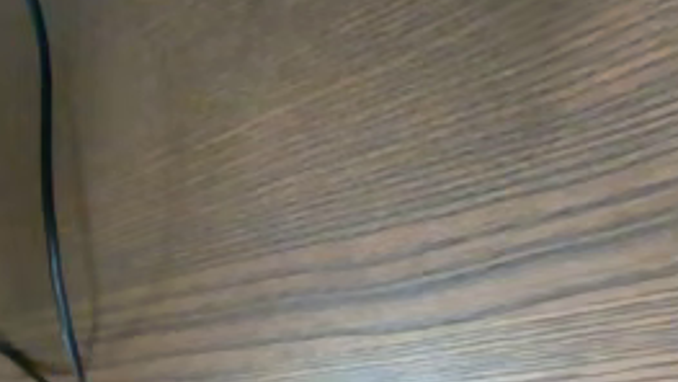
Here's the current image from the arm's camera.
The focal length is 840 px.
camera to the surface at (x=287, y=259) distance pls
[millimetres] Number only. 251
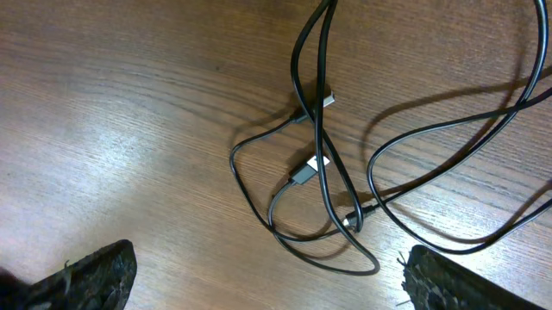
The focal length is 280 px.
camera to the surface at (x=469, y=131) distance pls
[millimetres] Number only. 177
